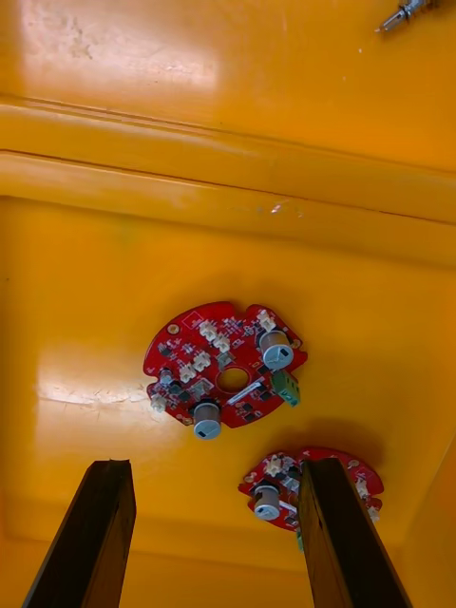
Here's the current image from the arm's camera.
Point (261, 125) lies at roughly 18 cm from the camera.
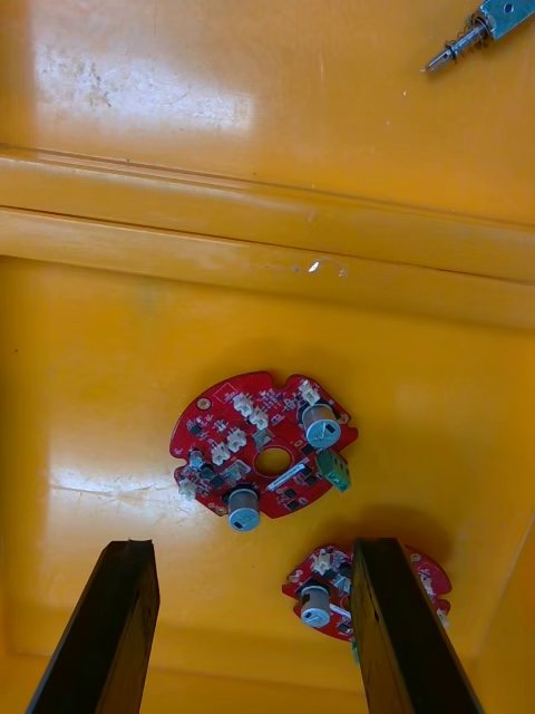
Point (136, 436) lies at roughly 23 cm from the camera.
